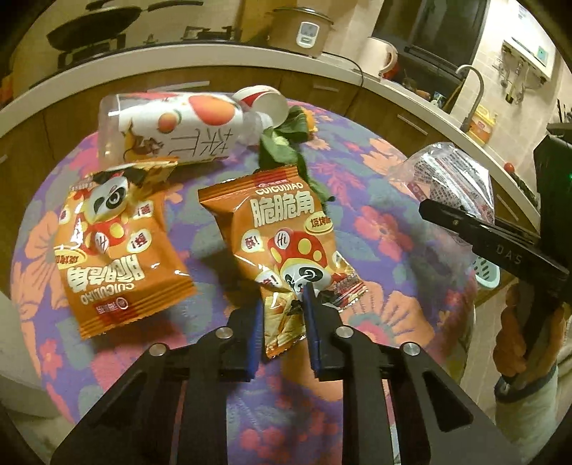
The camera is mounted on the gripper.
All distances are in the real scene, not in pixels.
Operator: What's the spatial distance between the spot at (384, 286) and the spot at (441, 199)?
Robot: Just about 9.2 centimetres.
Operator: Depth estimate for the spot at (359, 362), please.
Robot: That's 6.0 centimetres.
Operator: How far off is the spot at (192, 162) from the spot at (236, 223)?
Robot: Close to 10.7 centimetres.
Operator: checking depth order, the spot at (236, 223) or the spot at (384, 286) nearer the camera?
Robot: The nearer one is the spot at (236, 223).
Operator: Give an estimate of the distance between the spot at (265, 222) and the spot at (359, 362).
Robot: Best guess: 8.8 centimetres.
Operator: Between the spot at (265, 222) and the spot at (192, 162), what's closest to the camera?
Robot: That would be the spot at (265, 222).
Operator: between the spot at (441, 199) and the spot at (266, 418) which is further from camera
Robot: It would be the spot at (441, 199).
